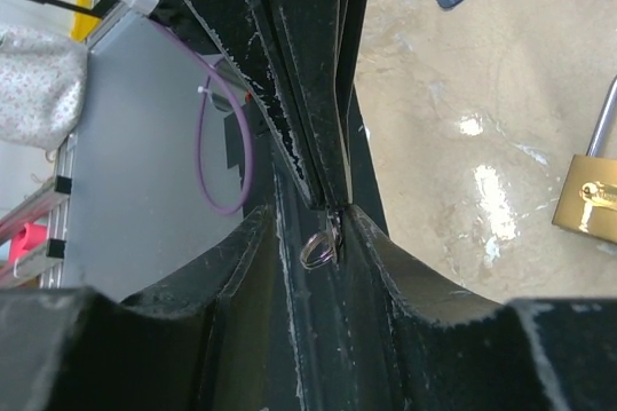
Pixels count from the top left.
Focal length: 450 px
If this image is rotated 90 degrees counterclockwise, would the brass padlock end up below or above the gripper?
Above.
If I push the brass padlock from its right side, will it move away from the centre or toward the centre of the photo?
Toward the centre.
